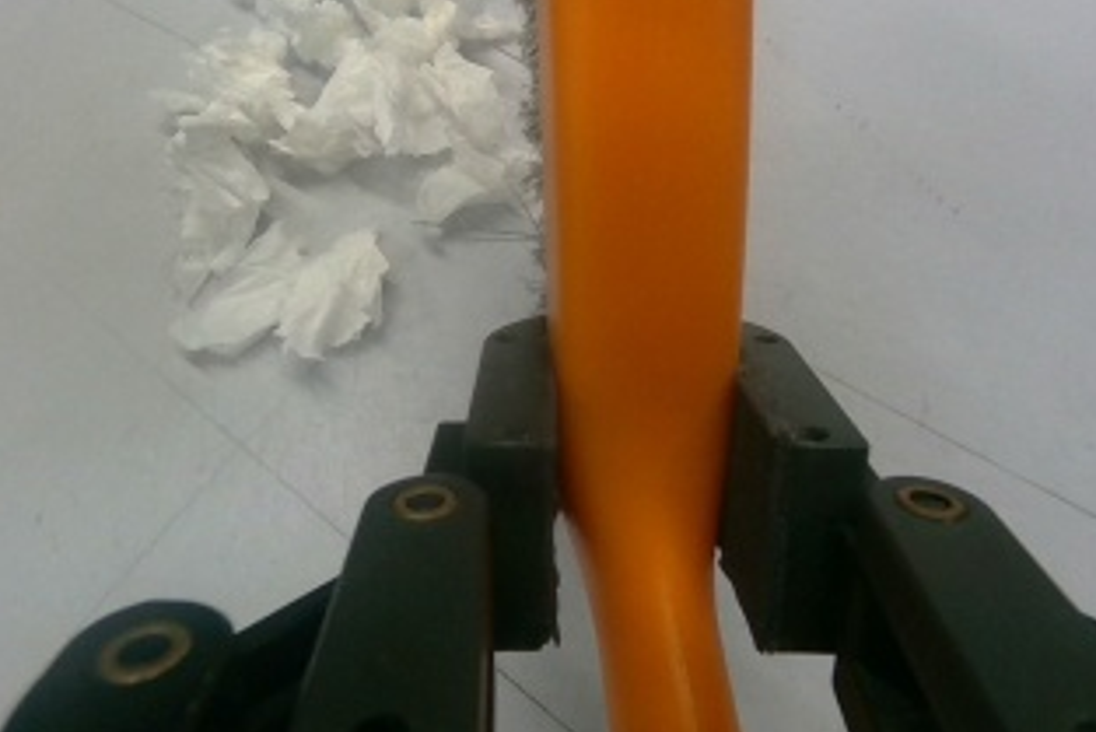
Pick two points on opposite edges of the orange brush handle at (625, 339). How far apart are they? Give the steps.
Actual span ≈ 2.1 cm
Opposite edges: (555, 339), (737, 339)
Span in the image = 737 - 555 = 182 px
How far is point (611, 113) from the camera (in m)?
0.082
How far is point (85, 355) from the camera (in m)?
0.213
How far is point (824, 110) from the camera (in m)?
0.207
